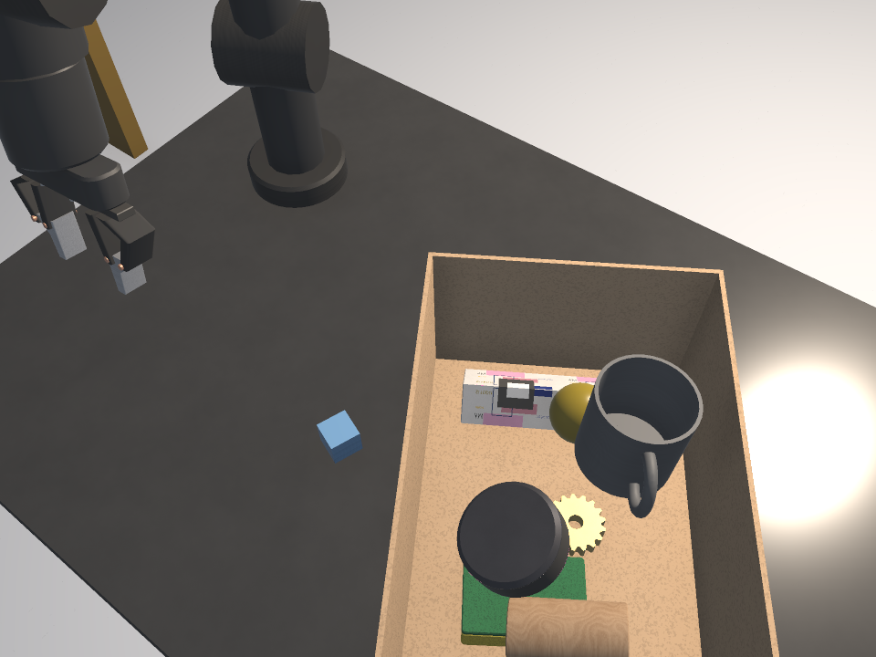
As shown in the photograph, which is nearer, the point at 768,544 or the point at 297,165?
the point at 768,544

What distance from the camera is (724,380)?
664 mm

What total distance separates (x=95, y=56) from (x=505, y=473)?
1464 mm

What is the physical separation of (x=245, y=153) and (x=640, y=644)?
2.460ft

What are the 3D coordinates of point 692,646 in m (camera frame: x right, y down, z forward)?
(0.216, 0.270, 0.682)

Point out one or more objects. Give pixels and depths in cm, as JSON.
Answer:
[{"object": "can", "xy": [513, 539], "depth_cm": 61.8}, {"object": "block", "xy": [339, 436], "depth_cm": 77.2}]

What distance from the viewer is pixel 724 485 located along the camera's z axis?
0.647m

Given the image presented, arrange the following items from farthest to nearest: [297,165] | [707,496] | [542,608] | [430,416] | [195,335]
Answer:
[297,165] > [195,335] > [430,416] > [707,496] > [542,608]

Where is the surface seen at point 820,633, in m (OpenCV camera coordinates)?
(0.328, 0.262, 0.689)

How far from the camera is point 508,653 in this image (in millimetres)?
600

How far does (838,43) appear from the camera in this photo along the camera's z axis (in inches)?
87.22

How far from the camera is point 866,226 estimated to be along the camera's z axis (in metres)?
1.819

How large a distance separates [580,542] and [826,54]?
1973mm

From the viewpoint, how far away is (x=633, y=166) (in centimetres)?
194.5

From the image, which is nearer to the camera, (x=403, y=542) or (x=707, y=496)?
(x=403, y=542)

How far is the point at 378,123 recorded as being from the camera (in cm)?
108.2

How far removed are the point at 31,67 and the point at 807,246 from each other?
5.565 feet

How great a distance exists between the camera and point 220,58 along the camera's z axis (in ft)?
2.762
